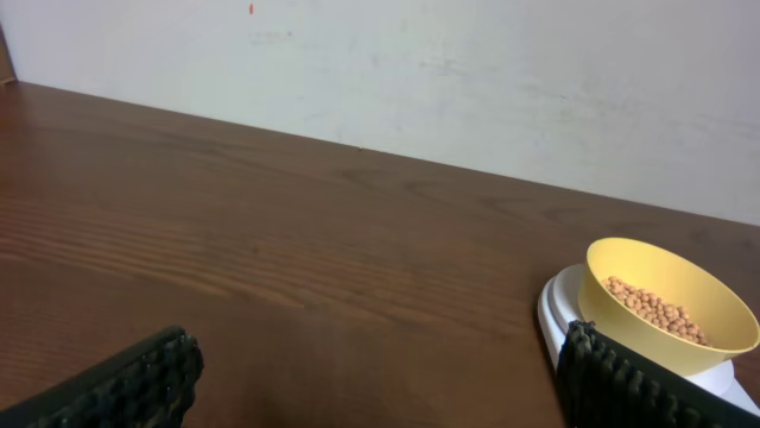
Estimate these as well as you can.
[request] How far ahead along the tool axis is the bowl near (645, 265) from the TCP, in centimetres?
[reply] 22.1 centimetres along the approach axis.
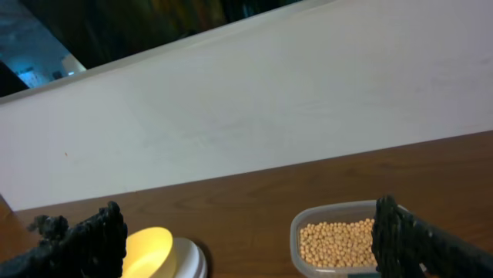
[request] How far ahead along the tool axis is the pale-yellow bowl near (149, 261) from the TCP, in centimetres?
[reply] 22.4 centimetres along the approach axis.
